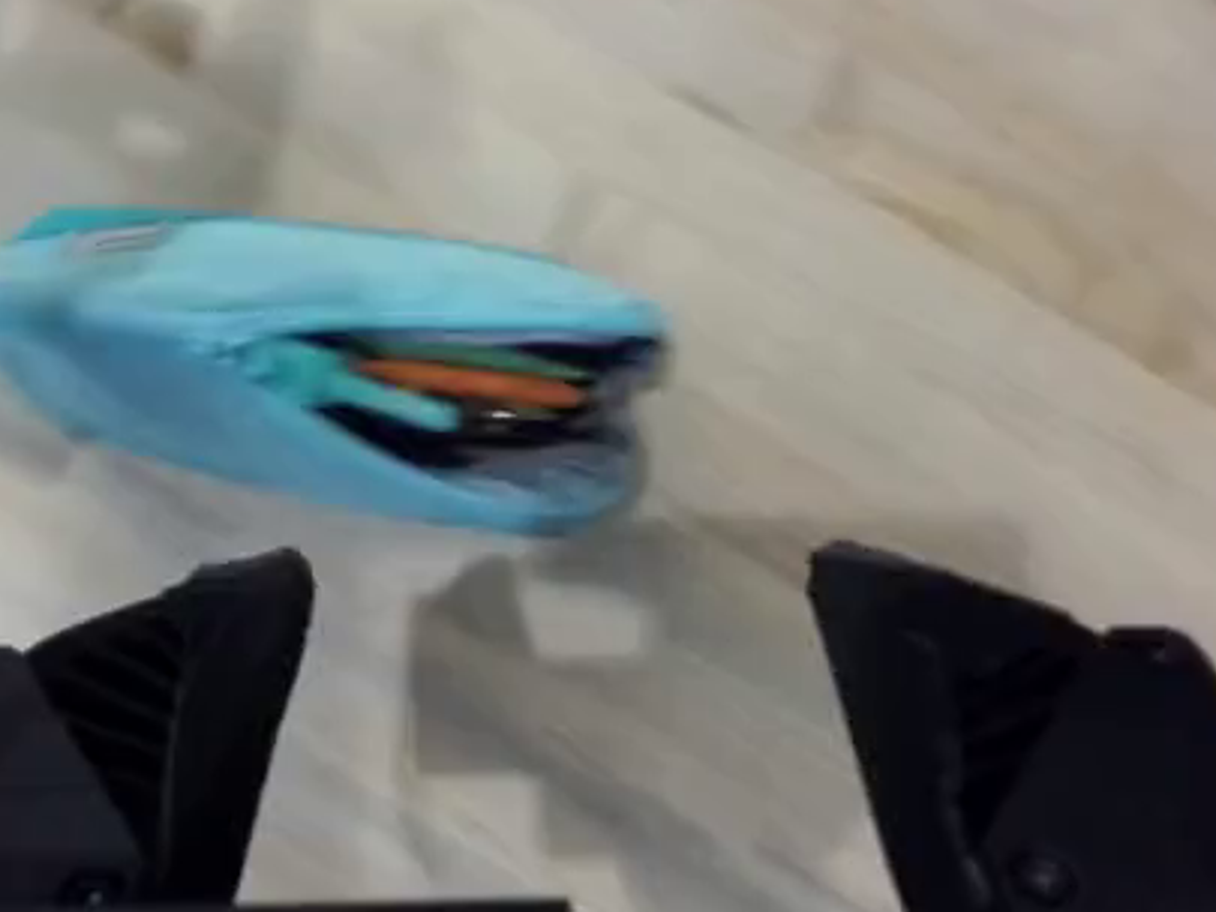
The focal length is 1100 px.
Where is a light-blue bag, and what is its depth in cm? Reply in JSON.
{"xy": [142, 310], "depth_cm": 31.3}
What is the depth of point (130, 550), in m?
0.410
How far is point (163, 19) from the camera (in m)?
0.414
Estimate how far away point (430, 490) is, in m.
0.324
